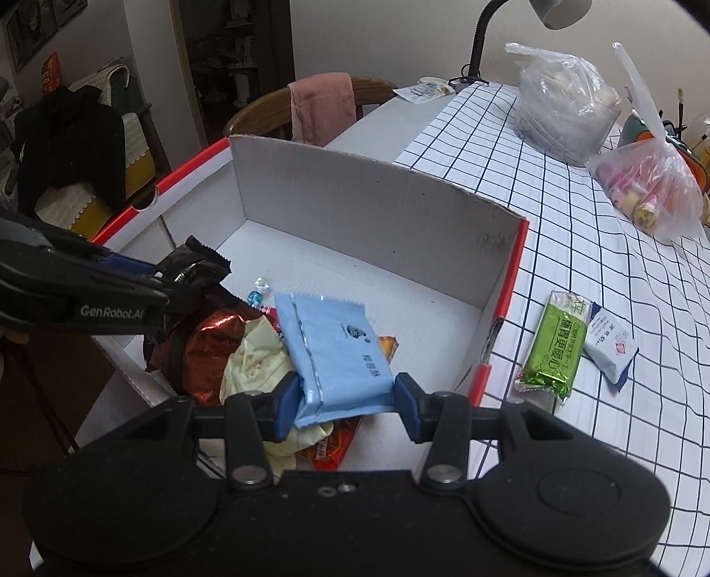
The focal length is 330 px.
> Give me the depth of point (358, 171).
24.1 cm
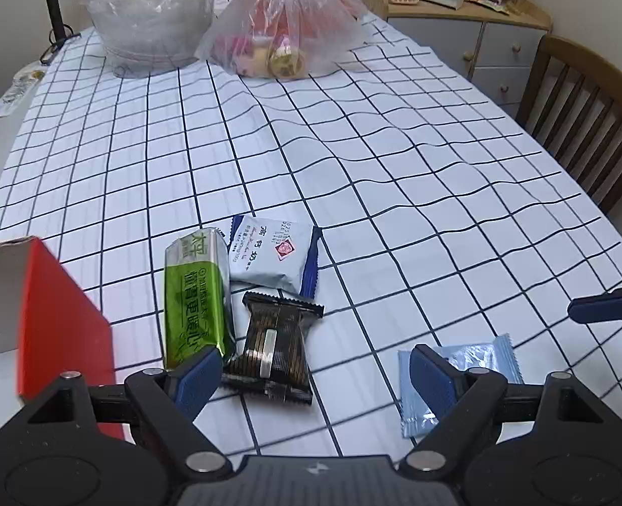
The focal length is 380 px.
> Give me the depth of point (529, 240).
30.4 cm
